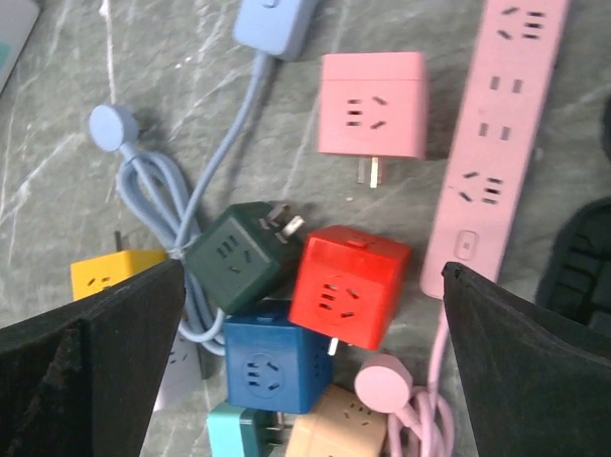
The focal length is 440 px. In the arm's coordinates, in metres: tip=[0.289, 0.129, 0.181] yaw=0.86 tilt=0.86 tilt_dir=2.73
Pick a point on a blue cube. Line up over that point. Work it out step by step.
Blue cube: pixel (277, 358)
Where the gripper would land: (401, 226)
Error right in the image ≈ -0.068 m
Error up in the image ≈ -0.084 m
Image right, in the arm's axes = (cos(yaw), sin(yaw)) = (cos(0.86), sin(0.86)) = (0.652, 0.758)
Image up, in the arm's axes = (-sin(yaw), cos(yaw)) = (-0.758, 0.652)
Move = error right · image right + error up · image up = -0.068 · (0.652, 0.758) + (-0.084) · (-0.758, 0.652) = (0.019, -0.106) m
New position = tip + move = (0.289, 0.129) + (0.019, -0.106) = (0.308, 0.023) m
Length of the move = √(0.019² + (-0.106)²) = 0.108 m
Lined up to begin with (within 0.02 m)? 0.108 ≥ 0.02, so no
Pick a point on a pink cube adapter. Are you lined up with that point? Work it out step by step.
Pink cube adapter: pixel (372, 117)
Where the gripper would land: (401, 226)
Error right in the image ≈ -0.006 m
Error up in the image ≈ 0.068 m
Image right, in the arm's axes = (cos(yaw), sin(yaw)) = (cos(0.86), sin(0.86)) = (0.652, 0.758)
Image up, in the arm's axes = (-sin(yaw), cos(yaw)) = (-0.758, 0.652)
Move = error right · image right + error up · image up = -0.006 · (0.652, 0.758) + 0.068 · (-0.758, 0.652) = (-0.055, 0.040) m
New position = tip + move = (0.289, 0.129) + (-0.055, 0.040) = (0.234, 0.169) m
Length of the move = √((-0.055)² + 0.040²) = 0.068 m
Lined up (within 0.02 m)? 0.068 ≥ 0.02, so no
